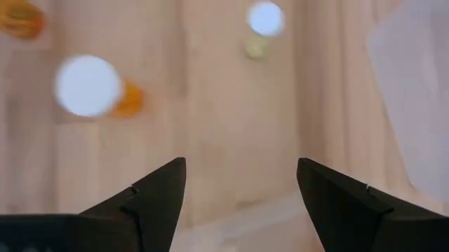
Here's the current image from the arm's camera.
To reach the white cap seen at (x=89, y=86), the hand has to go left.
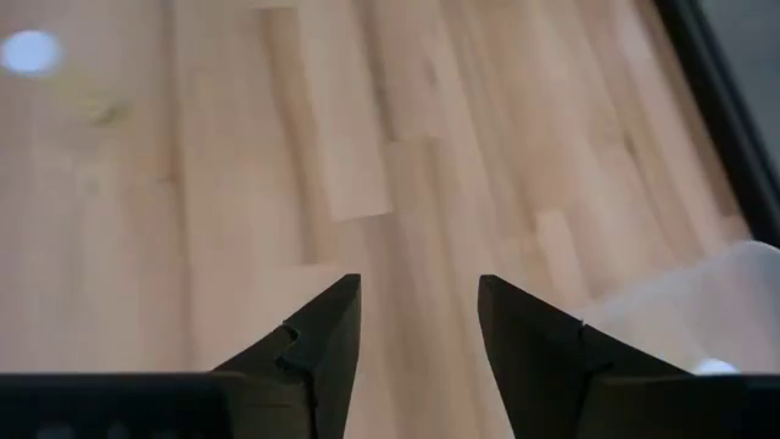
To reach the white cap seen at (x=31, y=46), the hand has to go left.
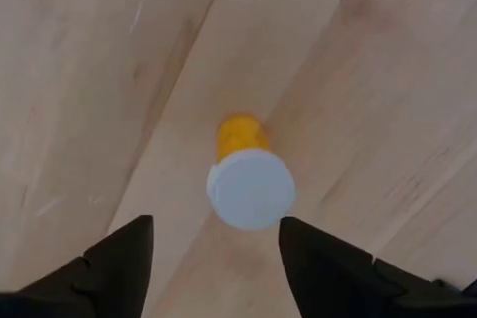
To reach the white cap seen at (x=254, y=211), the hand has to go right.
